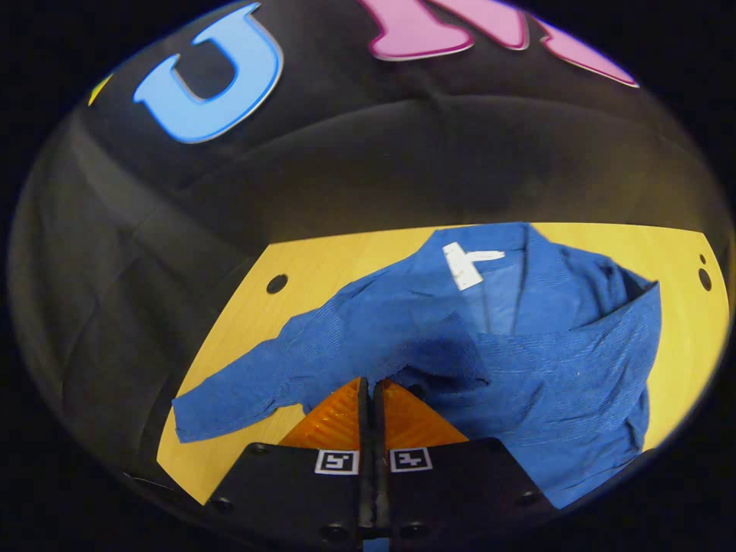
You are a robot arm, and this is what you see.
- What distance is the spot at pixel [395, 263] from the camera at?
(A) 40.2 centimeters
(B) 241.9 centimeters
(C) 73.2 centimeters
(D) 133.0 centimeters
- (A)
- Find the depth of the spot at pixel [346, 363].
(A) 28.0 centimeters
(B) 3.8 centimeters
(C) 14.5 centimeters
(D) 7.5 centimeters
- (A)
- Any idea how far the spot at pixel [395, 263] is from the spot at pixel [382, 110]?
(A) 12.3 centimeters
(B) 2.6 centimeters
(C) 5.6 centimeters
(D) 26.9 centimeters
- (D)
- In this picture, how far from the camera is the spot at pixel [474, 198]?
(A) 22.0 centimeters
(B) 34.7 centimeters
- (B)
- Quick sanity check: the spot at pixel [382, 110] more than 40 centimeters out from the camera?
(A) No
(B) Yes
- (A)
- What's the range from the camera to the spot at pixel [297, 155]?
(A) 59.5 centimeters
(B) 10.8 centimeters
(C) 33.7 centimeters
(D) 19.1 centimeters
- (C)
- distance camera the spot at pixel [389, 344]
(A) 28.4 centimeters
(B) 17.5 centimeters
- (A)
